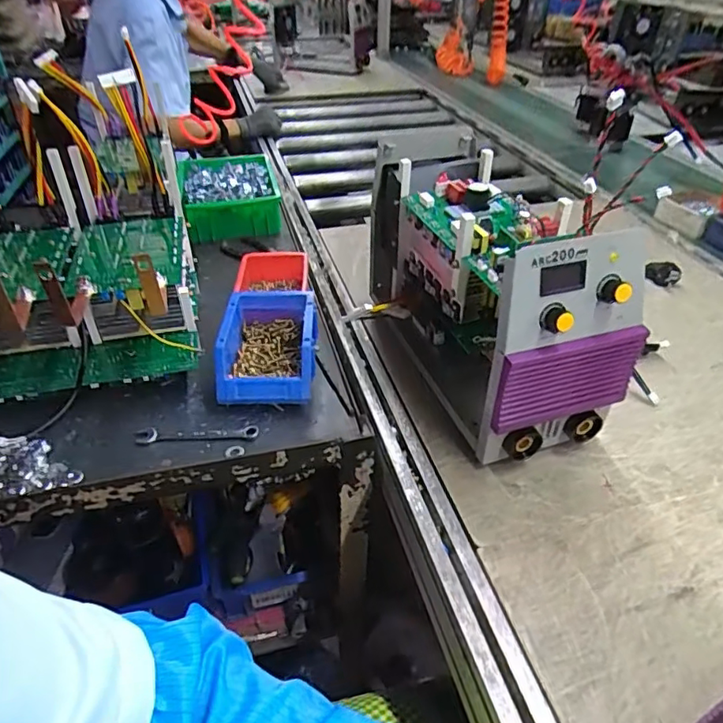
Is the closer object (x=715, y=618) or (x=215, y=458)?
(x=715, y=618)

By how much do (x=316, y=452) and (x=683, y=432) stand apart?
41.5 cm

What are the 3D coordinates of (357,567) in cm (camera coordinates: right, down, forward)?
(-0.5, 27.8, 74.2)

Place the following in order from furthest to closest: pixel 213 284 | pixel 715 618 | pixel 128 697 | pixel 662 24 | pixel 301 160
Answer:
pixel 662 24, pixel 301 160, pixel 213 284, pixel 715 618, pixel 128 697

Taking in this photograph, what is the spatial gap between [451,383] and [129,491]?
1.228ft

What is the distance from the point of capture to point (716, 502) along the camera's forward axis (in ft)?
1.794

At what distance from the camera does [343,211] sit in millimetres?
1204

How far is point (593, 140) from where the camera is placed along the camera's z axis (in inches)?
55.41

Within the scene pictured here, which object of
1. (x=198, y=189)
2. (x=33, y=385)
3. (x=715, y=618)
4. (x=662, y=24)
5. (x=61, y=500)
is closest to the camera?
(x=715, y=618)

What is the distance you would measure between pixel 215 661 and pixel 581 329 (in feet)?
1.290

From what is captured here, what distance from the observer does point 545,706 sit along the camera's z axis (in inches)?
16.17

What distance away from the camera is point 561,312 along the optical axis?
0.473m

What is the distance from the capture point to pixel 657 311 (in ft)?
2.641

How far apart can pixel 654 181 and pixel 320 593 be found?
115.6 cm

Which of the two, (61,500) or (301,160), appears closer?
(61,500)

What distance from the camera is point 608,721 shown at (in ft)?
1.300

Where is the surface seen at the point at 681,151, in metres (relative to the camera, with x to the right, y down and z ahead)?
(0.792, -0.519, 1.363)

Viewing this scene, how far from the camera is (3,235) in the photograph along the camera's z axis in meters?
0.671

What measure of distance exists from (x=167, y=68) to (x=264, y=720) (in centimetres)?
121.7

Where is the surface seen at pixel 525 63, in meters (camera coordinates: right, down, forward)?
(0.722, -1.314, 2.429)

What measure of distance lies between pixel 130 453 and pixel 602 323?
49.1 centimetres

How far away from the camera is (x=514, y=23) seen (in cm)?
216.1

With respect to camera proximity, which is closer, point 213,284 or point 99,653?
point 99,653
